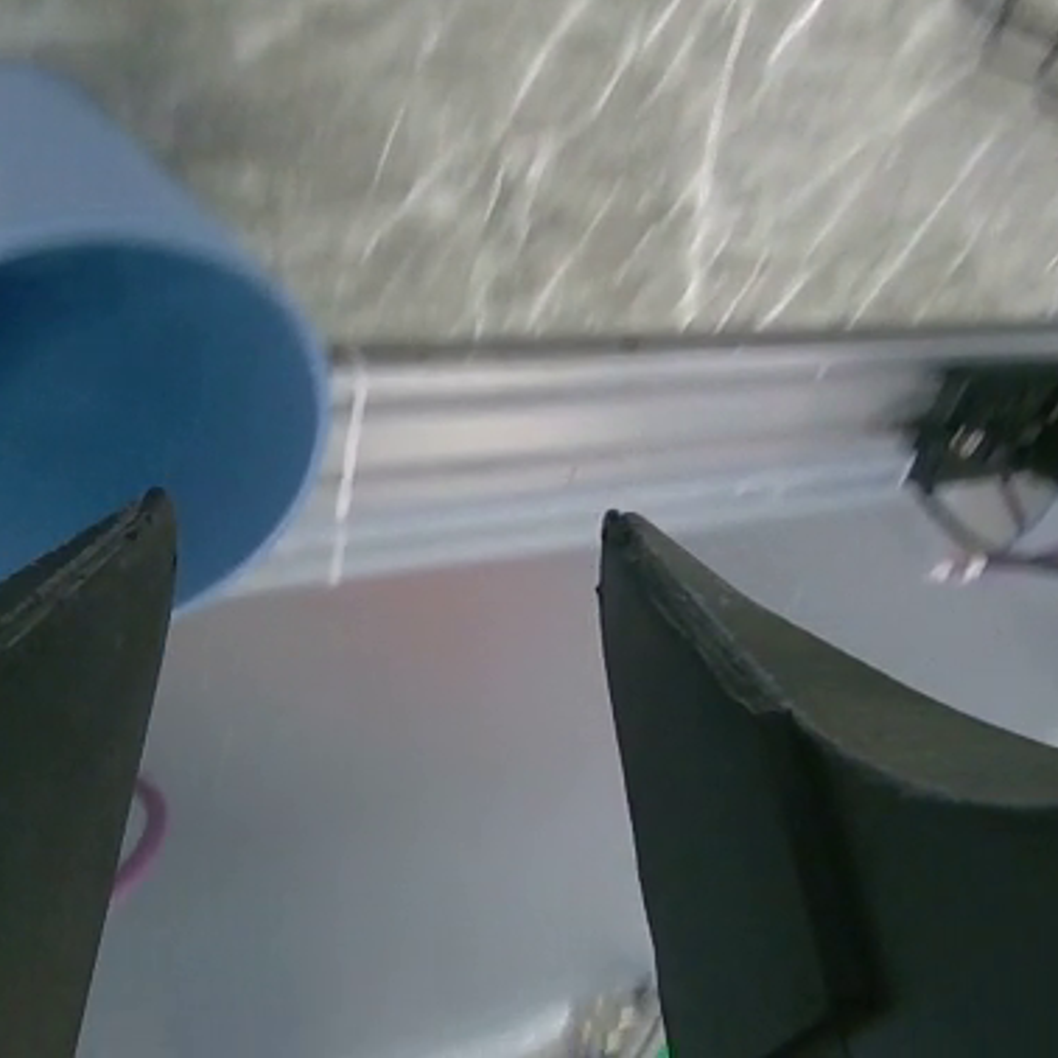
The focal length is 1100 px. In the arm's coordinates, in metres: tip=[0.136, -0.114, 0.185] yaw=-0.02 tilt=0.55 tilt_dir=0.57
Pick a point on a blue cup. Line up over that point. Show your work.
Blue cup: at (57, 345)
Where the gripper would land: (233, 312)
Error right in the image ≈ -0.024 m
Error up in the image ≈ -0.044 m
Image right, in the arm's axes = (cos(yaw), sin(yaw)) = (cos(-0.02), sin(-0.02)) = (1.000, -0.020)
Image up, in the arm's axes = (-sin(yaw), cos(yaw)) = (0.020, 1.000)
Move = error right · image right + error up · image up = -0.024 · (1.000, -0.020) + (-0.044) · (0.020, 1.000) = (-0.025, -0.044) m
Target = tip + move = (0.136, -0.114) + (-0.025, -0.044) = (0.111, -0.158) m
Distance to move = √((-0.025)² + (-0.044)²) = 0.051 m
Already lined up (within 0.02 m)? 0.051 ≥ 0.02, so no
